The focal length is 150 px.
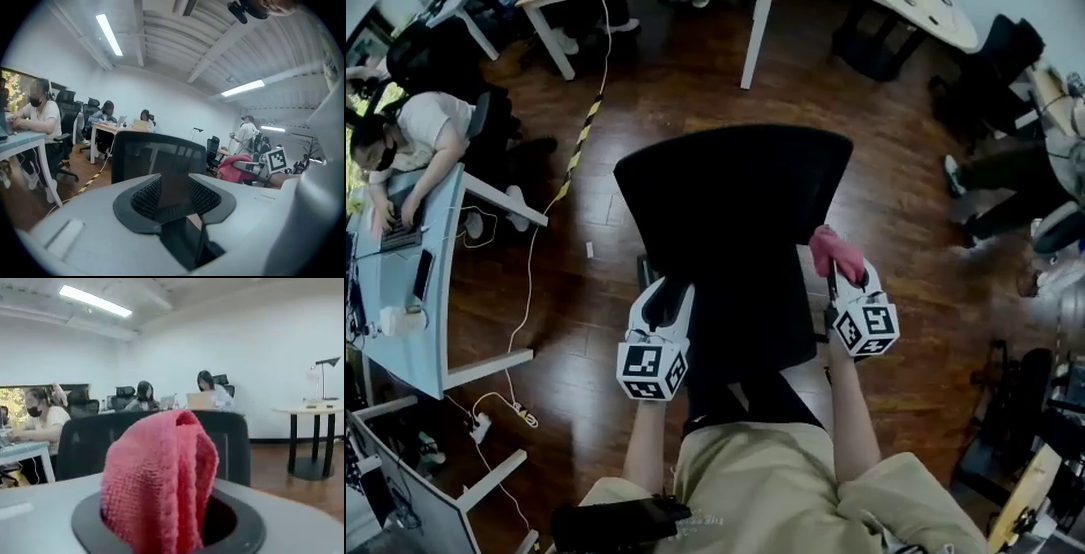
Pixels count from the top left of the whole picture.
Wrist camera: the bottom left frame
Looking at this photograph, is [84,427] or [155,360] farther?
[155,360]

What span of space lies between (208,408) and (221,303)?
6.181 feet

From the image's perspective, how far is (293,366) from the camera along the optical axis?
1.74 meters

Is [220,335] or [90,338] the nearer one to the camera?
[220,335]

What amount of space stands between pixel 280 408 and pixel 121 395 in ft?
6.64

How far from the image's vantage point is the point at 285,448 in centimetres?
193.5

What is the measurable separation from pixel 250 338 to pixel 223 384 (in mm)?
853

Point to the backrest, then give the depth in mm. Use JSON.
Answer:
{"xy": [76, 443], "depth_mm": 379}

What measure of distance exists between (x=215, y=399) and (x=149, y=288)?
1.99 metres

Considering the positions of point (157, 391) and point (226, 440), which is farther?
point (157, 391)

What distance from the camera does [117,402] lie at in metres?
2.11

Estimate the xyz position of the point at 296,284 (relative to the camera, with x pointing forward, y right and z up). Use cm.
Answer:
(133.8, 192.0, 188.9)

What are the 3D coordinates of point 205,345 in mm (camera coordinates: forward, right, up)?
(2379, 577, 1199)

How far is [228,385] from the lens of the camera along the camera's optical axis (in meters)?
2.09

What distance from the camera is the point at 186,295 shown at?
7.336 ft

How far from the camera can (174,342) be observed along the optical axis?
267.6cm

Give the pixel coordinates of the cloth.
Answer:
[156,479]

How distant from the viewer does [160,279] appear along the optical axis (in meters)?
1.90

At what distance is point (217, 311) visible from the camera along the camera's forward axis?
83.38 inches
